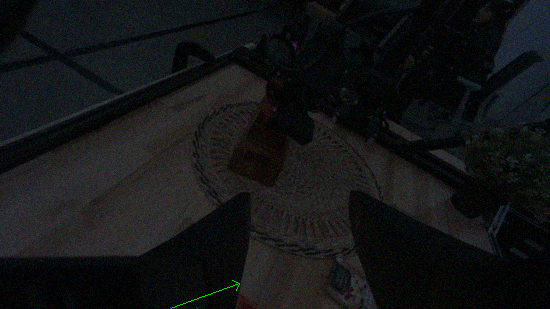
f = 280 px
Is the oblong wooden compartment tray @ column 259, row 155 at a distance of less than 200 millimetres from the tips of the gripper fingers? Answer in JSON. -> {"estimate": false}
